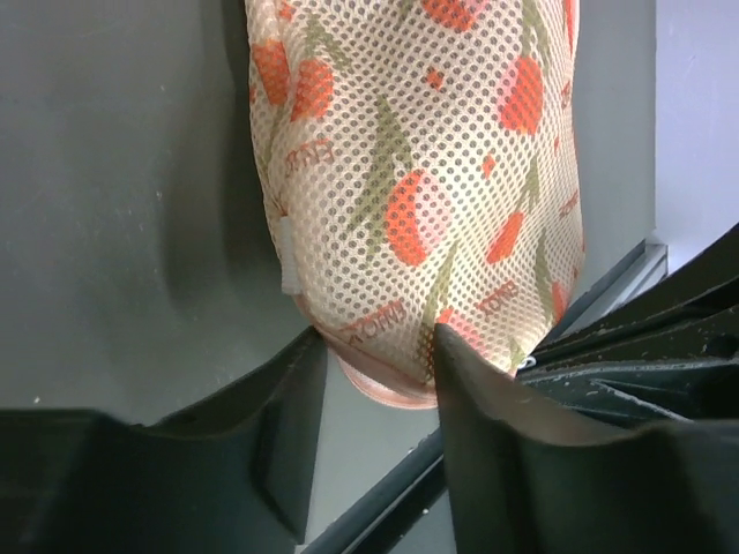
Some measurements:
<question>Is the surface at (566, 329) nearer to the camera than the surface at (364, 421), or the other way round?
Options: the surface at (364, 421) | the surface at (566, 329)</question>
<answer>the surface at (364, 421)</answer>
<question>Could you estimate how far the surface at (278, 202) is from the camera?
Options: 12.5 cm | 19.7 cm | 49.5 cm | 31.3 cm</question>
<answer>12.5 cm</answer>
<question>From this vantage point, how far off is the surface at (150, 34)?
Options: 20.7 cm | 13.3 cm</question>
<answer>13.3 cm</answer>
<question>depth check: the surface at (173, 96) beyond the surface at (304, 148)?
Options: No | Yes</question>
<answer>Yes</answer>
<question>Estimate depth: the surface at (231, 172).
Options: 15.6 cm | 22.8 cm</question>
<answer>15.6 cm</answer>
